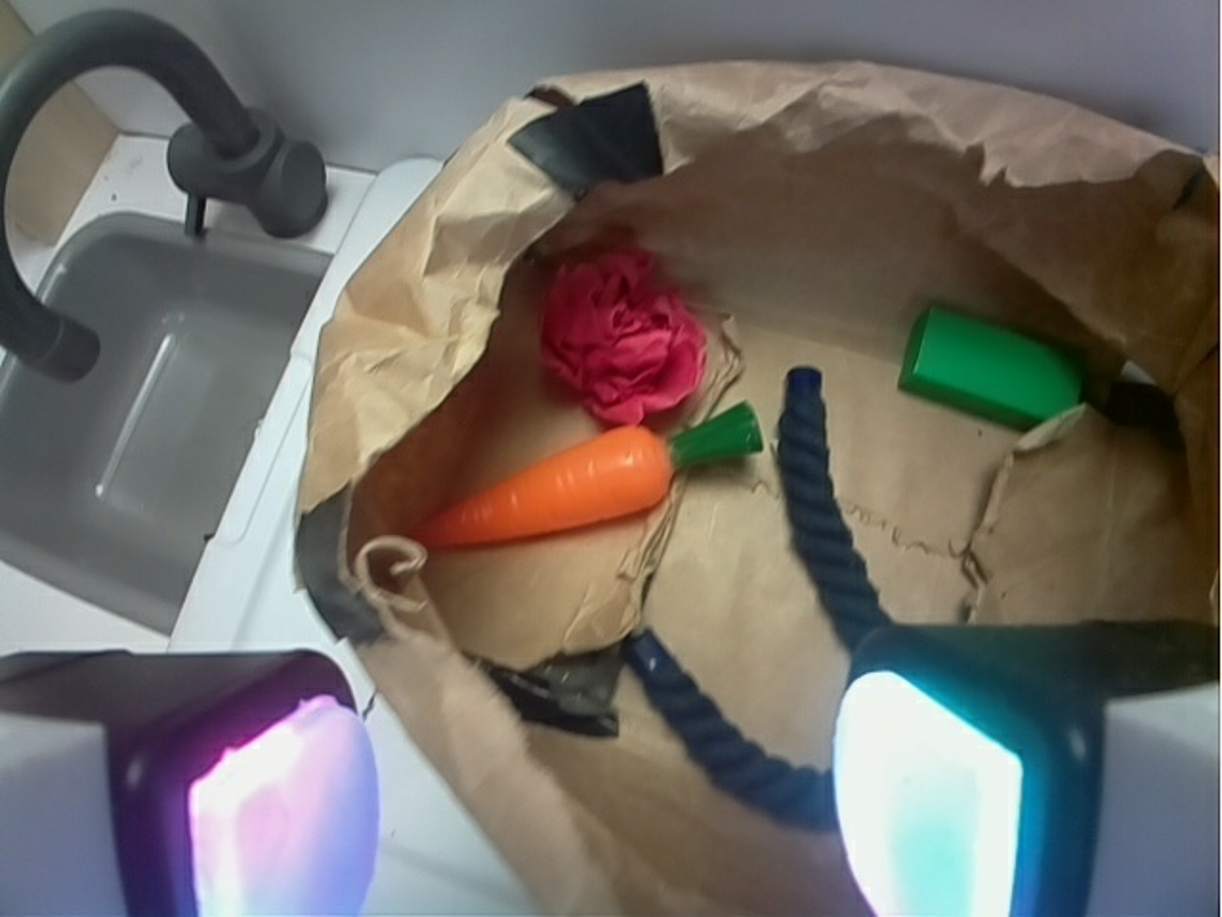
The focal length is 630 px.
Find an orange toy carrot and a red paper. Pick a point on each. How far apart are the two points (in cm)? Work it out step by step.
Orange toy carrot: pixel (564, 488), depth ≈ 21.0 cm
Red paper: pixel (621, 339), depth ≈ 20.2 cm
Difference across the image ≈ 5.1 cm
Depth difference = 21.0 - 20.2 = 0.8 cm
Distance = √(difference across the image² + depth difference²) = √(5.1² + 0.8²) = 5.2 cm
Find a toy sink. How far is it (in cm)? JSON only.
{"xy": [144, 409], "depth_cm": 33.7}
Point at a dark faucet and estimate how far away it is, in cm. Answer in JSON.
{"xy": [193, 75], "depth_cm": 22.5}
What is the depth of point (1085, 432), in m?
0.214
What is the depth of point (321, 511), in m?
0.118
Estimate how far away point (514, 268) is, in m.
0.248
